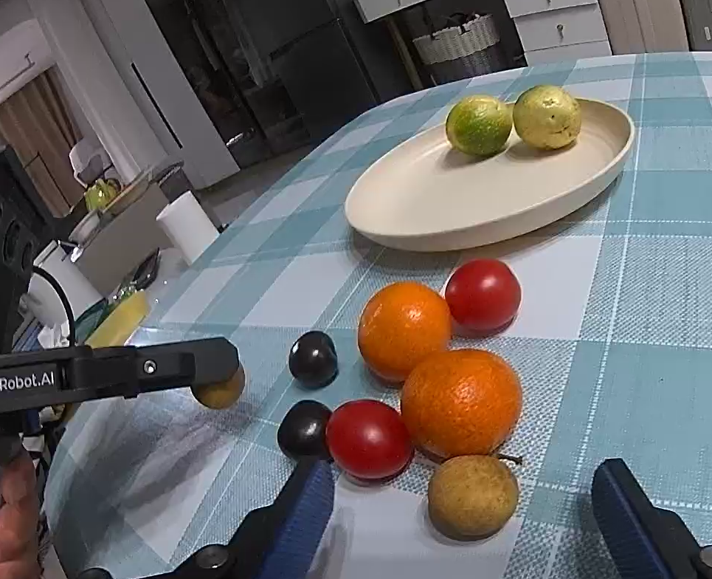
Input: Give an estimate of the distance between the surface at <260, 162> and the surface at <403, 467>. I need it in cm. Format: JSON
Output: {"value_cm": 296.4}
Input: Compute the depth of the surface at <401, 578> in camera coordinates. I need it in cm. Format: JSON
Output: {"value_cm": 12.3}
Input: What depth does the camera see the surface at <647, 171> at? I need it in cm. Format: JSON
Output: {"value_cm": 22.8}
